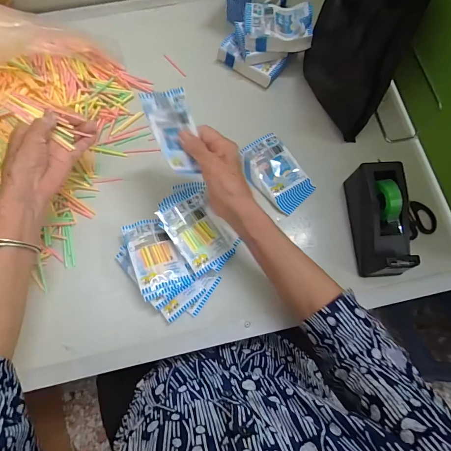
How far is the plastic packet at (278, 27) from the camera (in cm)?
50.9
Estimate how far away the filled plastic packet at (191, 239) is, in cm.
43.9
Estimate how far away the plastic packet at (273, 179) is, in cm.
50.0
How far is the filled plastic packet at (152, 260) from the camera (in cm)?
44.3
